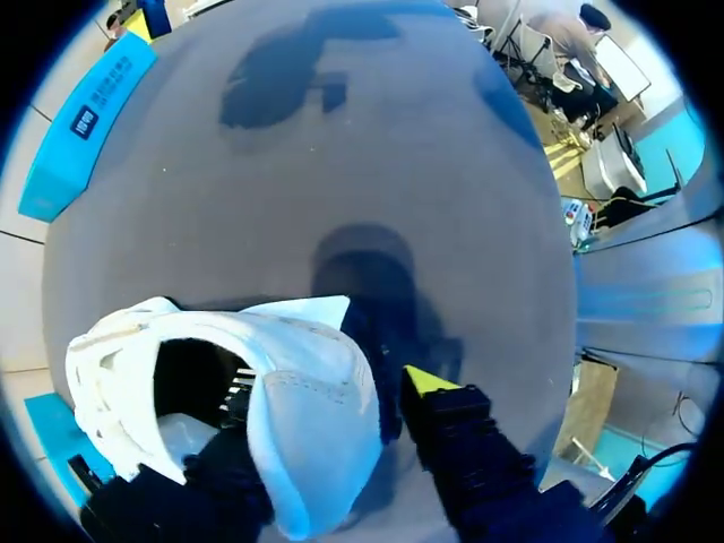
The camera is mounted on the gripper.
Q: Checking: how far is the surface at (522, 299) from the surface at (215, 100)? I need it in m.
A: Just about 0.360 m.
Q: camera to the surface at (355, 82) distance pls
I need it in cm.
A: It's 17.6 cm away.
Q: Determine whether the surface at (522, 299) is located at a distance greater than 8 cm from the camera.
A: yes
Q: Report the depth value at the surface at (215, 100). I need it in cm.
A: Its depth is about 17.3 cm.
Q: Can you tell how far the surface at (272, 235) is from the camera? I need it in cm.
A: It's about 15.9 cm away.
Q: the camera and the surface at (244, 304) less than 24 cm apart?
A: yes
